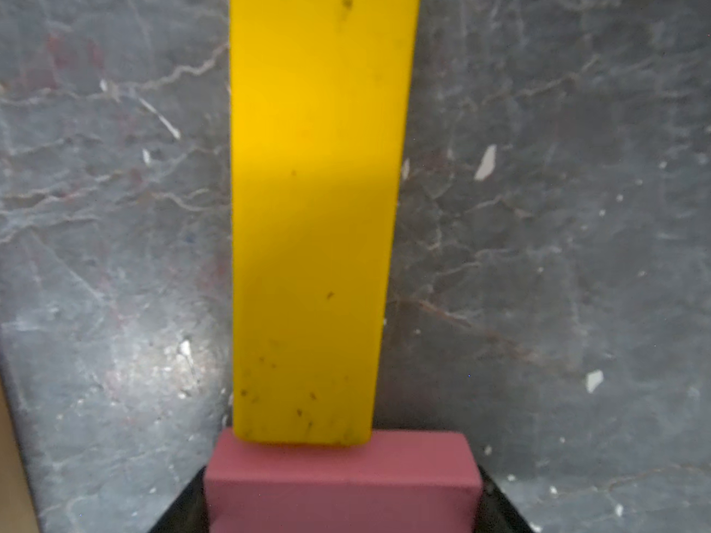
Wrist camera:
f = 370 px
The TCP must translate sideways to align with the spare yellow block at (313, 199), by 7 mm to the left.
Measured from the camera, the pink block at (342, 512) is 79 mm away.
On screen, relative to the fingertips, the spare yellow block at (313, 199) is higher.
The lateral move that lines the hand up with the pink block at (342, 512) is 2 mm to the left.
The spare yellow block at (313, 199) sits 65 mm from the camera.
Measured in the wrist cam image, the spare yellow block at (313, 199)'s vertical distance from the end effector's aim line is 69 mm up.
